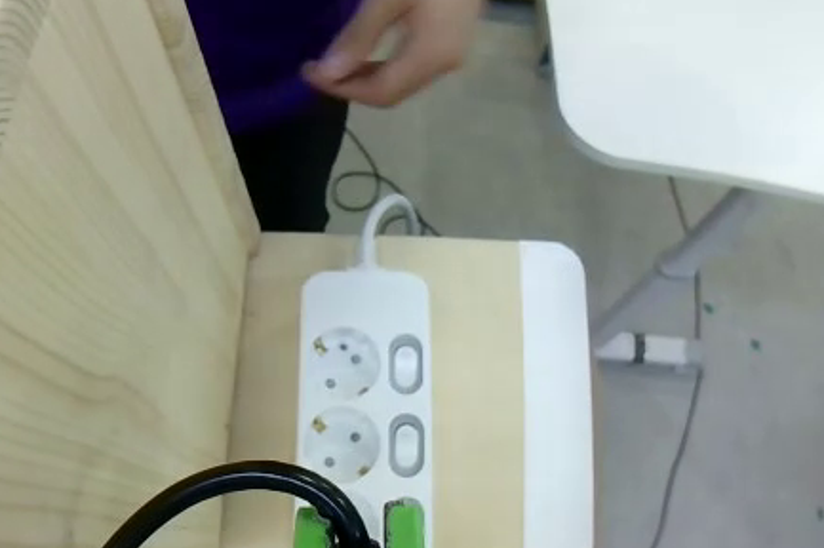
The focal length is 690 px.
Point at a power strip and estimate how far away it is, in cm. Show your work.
Location: (364, 324)
Endpoints: (299, 421), (431, 421)
Size in pixels = 431 - 299 = 132 px
Physical size ~ 6.7 cm
Distance = focal length * physical size / size in pixels = 690 * 6.7 / 132 = 35.0 cm
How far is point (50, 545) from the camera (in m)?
0.168
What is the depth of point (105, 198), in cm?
18.6
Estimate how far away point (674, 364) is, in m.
1.314
